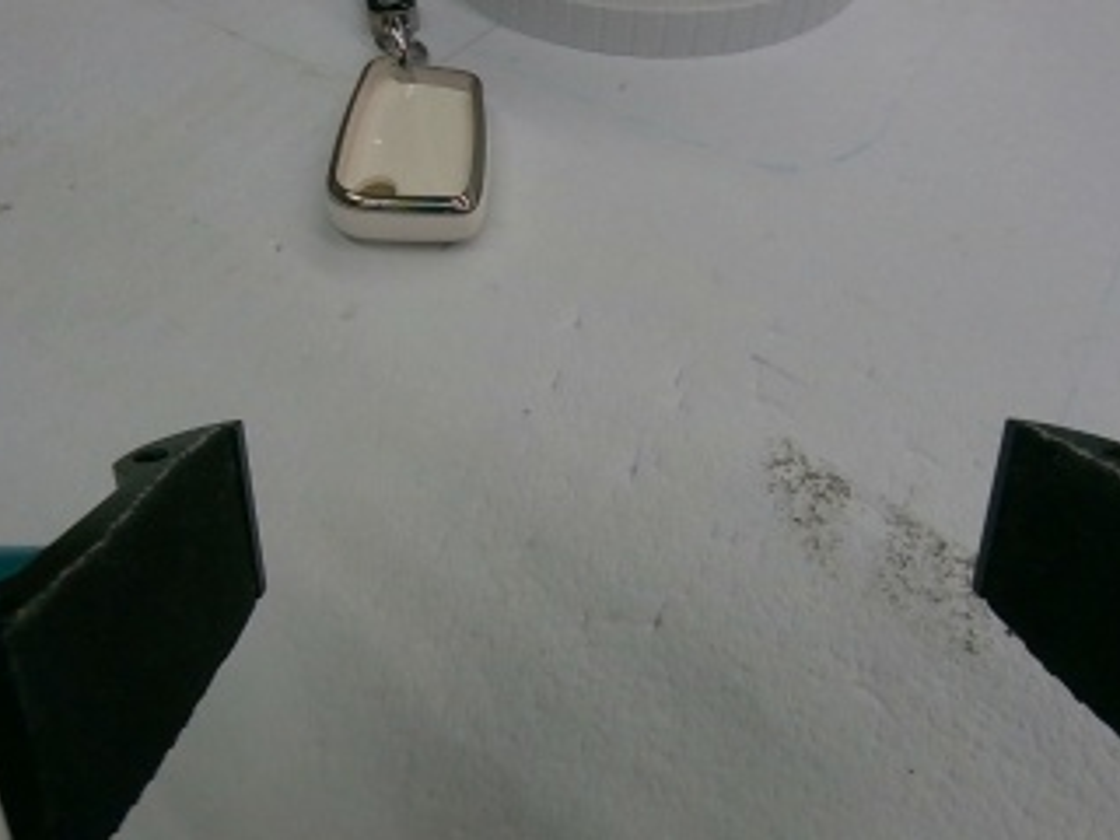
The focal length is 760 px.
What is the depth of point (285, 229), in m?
0.200
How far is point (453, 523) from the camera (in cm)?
15.4
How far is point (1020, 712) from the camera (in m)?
0.134
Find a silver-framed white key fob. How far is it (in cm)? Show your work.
Location: (407, 148)
Edges: (337, 148), (484, 148)
Apparent size = 484 - 337 = 147 px
Actual size ≈ 3.8 cm
Distance = focal length × actual size / apparent size = 760 × 3.8 / 147 = 19.6 cm
